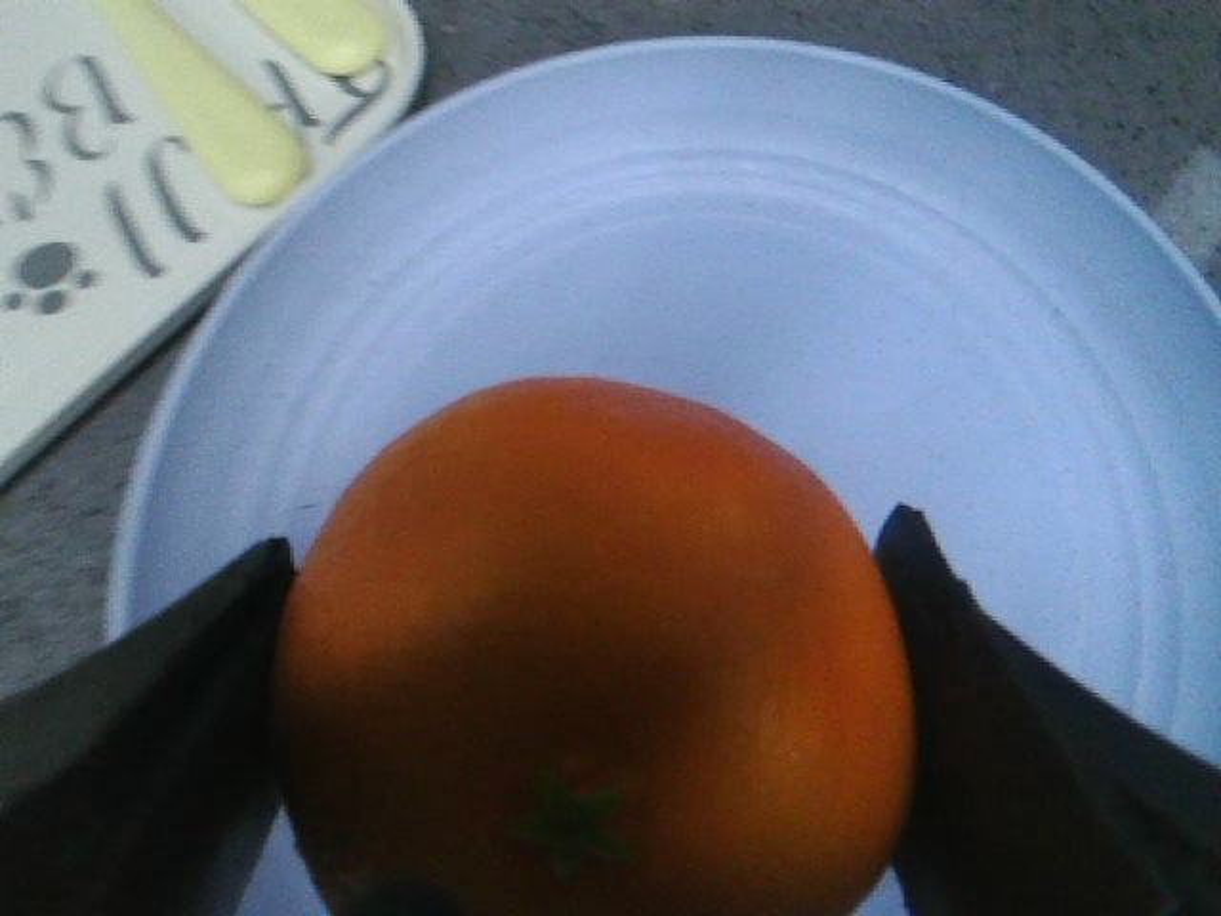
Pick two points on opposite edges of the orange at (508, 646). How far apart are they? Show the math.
True span: about 6.5 cm
Endpoints: (279, 646), (901, 646)
Apparent span = 901 - 279 = 622 px
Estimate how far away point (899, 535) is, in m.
0.11
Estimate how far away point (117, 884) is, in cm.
7.2
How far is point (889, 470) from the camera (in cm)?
20.8
